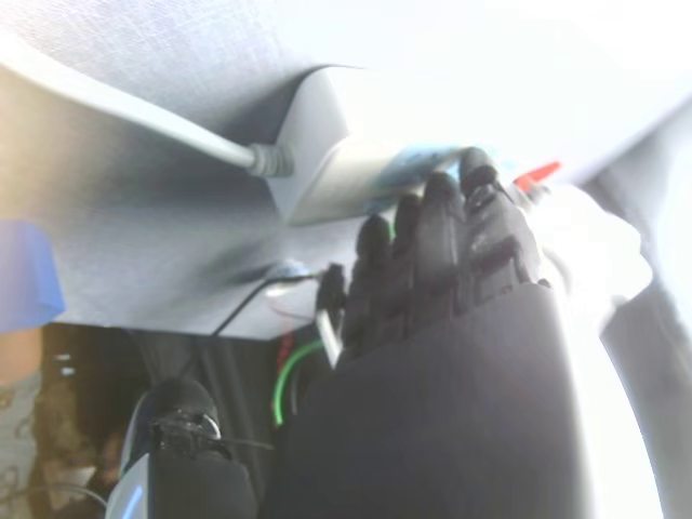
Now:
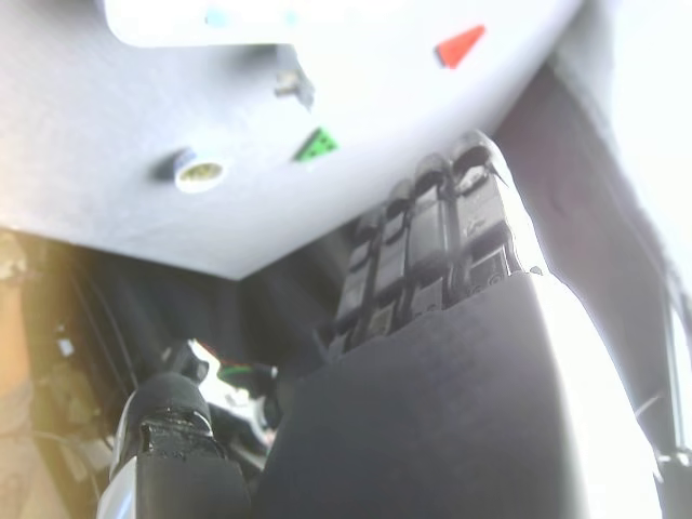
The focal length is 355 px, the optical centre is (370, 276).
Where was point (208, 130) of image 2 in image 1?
[304, 247]
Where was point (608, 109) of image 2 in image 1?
[654, 226]
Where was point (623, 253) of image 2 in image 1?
[659, 362]
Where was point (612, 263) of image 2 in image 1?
[648, 370]
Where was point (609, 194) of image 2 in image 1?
[648, 302]
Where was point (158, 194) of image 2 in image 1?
[239, 290]
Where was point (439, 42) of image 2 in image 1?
[517, 174]
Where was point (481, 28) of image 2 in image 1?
[557, 164]
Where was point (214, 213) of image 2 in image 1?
[276, 297]
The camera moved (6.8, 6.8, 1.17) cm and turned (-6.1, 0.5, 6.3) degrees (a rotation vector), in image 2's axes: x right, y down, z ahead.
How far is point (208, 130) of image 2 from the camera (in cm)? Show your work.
Same point in image 1: (304, 247)
Lens distortion: small
Corrected for the turn = (304, 247) rotated by (6.1, -0.5, -6.3) degrees = (295, 216)
Shift in x = 295 - 208 = 87 px
Pixels from centre = 295 - 370 = -75 px
Depth = (focal length × move right - pixels from centre × move ahead) / shift = (355 × 6.8 - (-75) × 1.17) / 87 = (2414 - (-87.75)) / 87 = 2501.75 / 87 = 28.8 cm
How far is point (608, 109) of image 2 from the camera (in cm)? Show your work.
Same point in image 1: (654, 226)
Lens distortion: small
Corrected for the turn = (654, 226) rotated by (6.1, -0.5, -6.3) degrees = (647, 156)
Shift in y = 156 - 109 = 47 px
Pixels from centre = 156 - 276 = -120 px
Depth = (focal length × move down - pixels from centre × move ahead) / shift = (355 × 6.8 - (-120) × 1.17) / 47 = (2414 - (-140.4)) / 47 = 2554.4 / 47 = 54.3 cm
